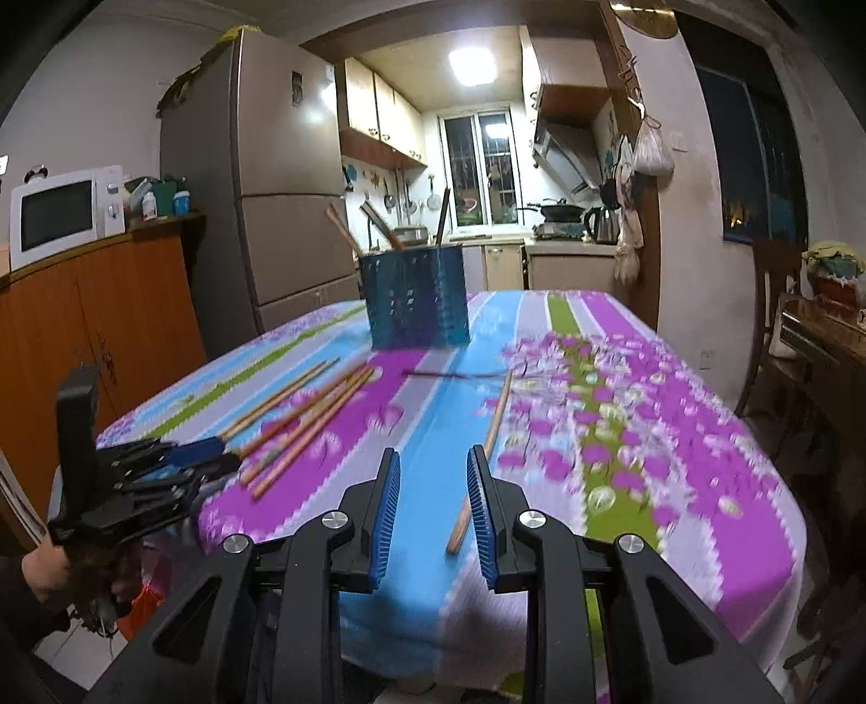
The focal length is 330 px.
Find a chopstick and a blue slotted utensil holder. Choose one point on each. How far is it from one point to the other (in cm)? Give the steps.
Chopstick: pixel (365, 375), depth ≈ 39.6 cm
Blue slotted utensil holder: pixel (413, 289), depth ≈ 42.8 cm
Gap in the image plane ≈ 12.4 cm
Depth gap = 42.8 - 39.6 = 3.2 cm
Total distance = √(gap in the image plane² + depth gap²) = √(12.4² + 3.2²) = 12.8 cm
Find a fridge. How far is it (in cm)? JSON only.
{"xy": [250, 135], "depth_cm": 72.6}
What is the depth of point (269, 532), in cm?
17.3
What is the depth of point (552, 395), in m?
0.295
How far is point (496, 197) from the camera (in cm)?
316.6
